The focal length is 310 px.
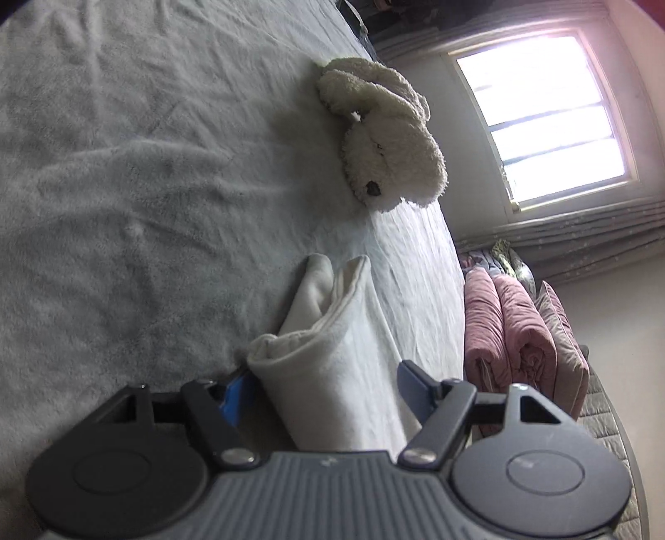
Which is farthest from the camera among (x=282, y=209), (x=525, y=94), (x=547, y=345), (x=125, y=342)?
(x=525, y=94)

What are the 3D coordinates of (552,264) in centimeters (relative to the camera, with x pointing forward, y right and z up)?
(192.8, 172.6, 21.3)

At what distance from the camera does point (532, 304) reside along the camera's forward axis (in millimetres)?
947

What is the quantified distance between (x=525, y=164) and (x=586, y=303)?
116.2 centimetres

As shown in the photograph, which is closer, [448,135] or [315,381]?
[315,381]

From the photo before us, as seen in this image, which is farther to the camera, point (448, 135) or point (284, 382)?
point (448, 135)

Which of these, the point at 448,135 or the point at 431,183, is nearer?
the point at 431,183

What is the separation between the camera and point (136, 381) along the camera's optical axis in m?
0.090

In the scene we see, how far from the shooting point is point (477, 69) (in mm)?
1741

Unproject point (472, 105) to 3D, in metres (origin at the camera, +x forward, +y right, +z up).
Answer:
(1.794, 1.064, 1.374)

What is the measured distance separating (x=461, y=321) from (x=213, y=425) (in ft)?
3.118

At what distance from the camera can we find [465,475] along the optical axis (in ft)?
0.166

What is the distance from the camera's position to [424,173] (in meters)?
0.310

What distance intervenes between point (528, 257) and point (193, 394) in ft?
7.995

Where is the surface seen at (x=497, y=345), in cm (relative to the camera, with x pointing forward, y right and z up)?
(80.9, 49.9, -15.7)

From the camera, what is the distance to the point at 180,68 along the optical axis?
130 mm

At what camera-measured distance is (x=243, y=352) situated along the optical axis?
14.0cm

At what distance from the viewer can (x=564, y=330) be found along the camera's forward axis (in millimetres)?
869

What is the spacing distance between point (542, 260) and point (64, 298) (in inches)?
99.94

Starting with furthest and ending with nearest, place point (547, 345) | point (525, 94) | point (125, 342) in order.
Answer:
point (525, 94)
point (547, 345)
point (125, 342)

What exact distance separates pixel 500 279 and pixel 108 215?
1330 mm

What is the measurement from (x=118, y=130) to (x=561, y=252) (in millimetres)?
2548

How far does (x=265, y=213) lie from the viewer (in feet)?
0.581
